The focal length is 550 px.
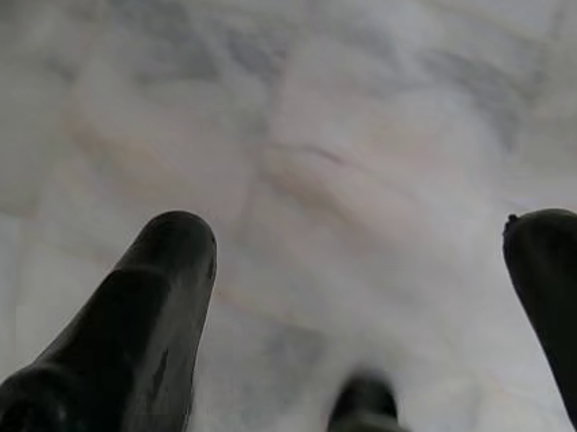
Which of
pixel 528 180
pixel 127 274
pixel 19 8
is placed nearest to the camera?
pixel 127 274

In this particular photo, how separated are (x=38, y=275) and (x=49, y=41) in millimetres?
337

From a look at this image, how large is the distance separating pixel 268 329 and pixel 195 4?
16.80 inches

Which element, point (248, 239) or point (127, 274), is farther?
point (248, 239)

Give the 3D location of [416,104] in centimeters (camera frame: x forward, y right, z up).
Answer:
(63.8, 15.0, 13.0)

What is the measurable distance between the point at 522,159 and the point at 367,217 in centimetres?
18.5

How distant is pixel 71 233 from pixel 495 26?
0.59 meters

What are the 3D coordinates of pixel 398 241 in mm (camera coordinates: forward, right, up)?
(628, 126, -30)

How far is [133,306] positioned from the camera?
0.07m

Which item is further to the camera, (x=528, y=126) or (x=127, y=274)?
(x=528, y=126)

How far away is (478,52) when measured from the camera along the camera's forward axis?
63.2cm

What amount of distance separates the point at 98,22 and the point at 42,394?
0.79m

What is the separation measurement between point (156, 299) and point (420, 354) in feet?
1.93

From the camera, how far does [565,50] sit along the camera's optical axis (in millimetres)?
619

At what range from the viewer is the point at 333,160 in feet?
2.13

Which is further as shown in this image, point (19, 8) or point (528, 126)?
point (19, 8)

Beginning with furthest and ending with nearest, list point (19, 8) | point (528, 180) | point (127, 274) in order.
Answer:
1. point (19, 8)
2. point (528, 180)
3. point (127, 274)

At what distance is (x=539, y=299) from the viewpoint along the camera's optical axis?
0.09 m

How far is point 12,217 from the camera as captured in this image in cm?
74.2

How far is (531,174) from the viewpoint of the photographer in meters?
0.61

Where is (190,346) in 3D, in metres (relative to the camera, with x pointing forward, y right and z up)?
(0.087, -0.016, -0.021)

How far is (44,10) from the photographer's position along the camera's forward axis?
779 millimetres

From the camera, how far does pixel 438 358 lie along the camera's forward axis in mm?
612
